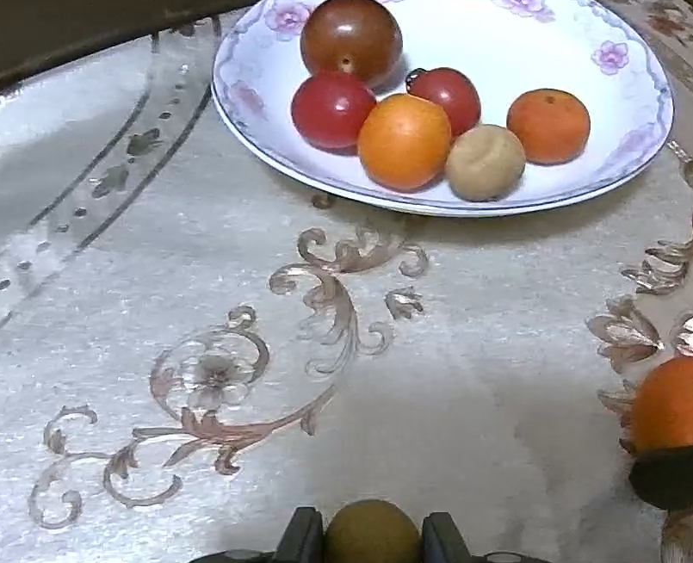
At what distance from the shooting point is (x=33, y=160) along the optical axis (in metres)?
0.258

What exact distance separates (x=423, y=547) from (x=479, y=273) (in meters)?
0.105

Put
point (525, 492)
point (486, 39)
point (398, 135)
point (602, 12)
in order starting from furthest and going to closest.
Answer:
point (486, 39), point (602, 12), point (398, 135), point (525, 492)

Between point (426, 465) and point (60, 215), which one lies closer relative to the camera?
point (426, 465)

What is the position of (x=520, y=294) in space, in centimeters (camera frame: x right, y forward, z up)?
(5.8, 20.9, -0.4)

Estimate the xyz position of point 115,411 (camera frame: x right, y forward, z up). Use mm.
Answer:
(-71, 185, -38)

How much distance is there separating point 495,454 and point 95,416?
0.121 meters

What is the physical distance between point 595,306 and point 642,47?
0.126 meters

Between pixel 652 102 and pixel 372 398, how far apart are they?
0.526 ft

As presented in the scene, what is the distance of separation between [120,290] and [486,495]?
13.9 cm

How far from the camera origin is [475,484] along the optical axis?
16.9 cm

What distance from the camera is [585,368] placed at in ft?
0.623

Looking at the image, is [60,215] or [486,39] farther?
[486,39]

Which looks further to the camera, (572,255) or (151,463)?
(572,255)

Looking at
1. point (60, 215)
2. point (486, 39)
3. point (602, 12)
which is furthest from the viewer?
point (486, 39)

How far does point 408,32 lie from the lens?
0.958 feet

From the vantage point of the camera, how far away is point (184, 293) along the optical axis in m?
0.212

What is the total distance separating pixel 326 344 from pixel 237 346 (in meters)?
0.028

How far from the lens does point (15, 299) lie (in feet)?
0.698

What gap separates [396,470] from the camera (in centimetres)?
17.2

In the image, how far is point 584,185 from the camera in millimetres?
213

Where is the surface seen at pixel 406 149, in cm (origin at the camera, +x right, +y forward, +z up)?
(2.0, 21.0, 4.4)

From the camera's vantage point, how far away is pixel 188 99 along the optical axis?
278 millimetres
